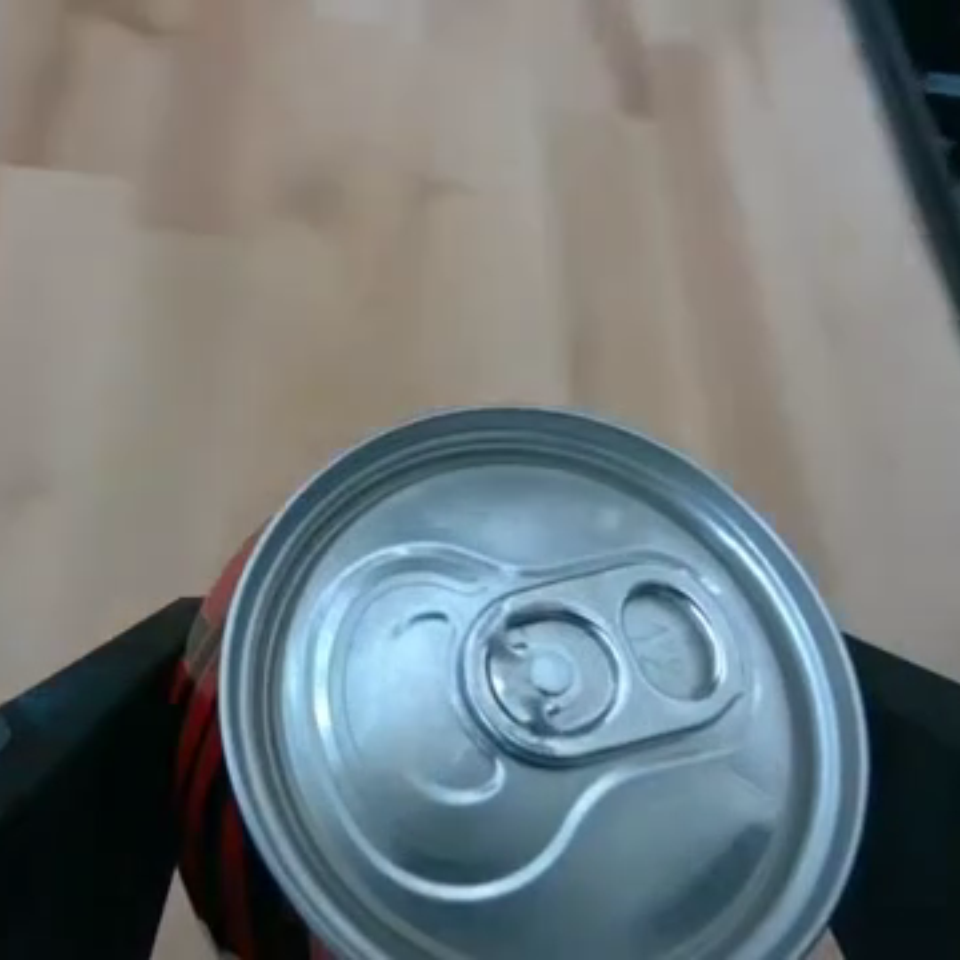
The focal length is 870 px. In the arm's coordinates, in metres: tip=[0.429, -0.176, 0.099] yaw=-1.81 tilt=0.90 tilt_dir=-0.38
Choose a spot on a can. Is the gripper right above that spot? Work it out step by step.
Can: pixel (542, 724)
Where the gripper would land: (479, 638)
Error right in the image: about -0.002 m
Error up in the image: about -0.018 m
Image right, in the arm's axes = (cos(yaw), sin(yaw)) = (cos(-1.81), sin(-1.81)) = (-0.237, -0.972)
Image up, in the arm's axes = (-sin(yaw), cos(yaw)) = (0.972, -0.237)
Move = error right * image right + error up * image up = -0.002 * (-0.237, -0.972) + (-0.018) * (0.972, -0.237) = (-0.017, 0.006) m
Goal = tip + move = (0.429, -0.176) + (-0.017, 0.006) = (0.412, -0.170) m
Length of the move = sqrt((-0.017)^2 + 0.006^2) = 0.018 m
Lined up (within 0.02 m)? 0.018 < 0.02, so yes
